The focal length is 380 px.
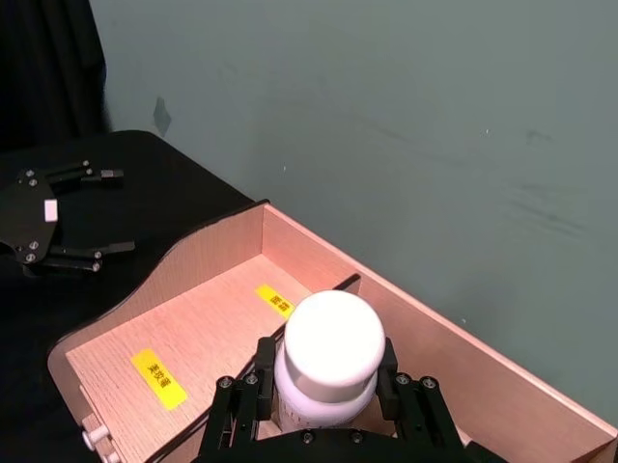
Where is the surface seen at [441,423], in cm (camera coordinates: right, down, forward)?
(4.3, 6.1, 12.0)

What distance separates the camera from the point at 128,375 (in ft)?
0.80

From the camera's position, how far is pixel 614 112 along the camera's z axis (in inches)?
10.11

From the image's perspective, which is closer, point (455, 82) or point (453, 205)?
point (455, 82)

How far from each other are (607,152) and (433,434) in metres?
0.26

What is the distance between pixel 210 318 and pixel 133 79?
639 millimetres

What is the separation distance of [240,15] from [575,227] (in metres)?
0.43

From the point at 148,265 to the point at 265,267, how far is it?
0.18 meters

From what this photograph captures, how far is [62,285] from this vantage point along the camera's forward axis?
40.6cm

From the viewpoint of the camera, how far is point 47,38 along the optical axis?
735 mm

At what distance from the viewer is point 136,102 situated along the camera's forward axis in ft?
2.51

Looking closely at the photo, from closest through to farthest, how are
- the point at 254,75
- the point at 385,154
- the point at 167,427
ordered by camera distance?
1. the point at 167,427
2. the point at 385,154
3. the point at 254,75

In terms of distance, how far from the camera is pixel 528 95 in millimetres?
288

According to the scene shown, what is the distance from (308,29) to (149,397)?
1.244ft

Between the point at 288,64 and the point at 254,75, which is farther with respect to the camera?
the point at 254,75

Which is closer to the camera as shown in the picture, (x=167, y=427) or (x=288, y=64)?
(x=167, y=427)

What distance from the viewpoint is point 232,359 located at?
26.0 cm

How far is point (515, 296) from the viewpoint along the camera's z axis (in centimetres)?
35.5

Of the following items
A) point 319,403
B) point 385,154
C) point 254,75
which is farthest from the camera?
point 254,75

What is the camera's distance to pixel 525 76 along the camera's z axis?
285 mm

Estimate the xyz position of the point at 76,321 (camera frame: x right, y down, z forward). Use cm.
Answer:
(-22.5, 8.8, 37.0)

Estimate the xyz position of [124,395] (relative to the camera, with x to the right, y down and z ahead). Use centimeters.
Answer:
(-11.2, 10.1, 23.1)

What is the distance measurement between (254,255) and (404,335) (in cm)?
15.2
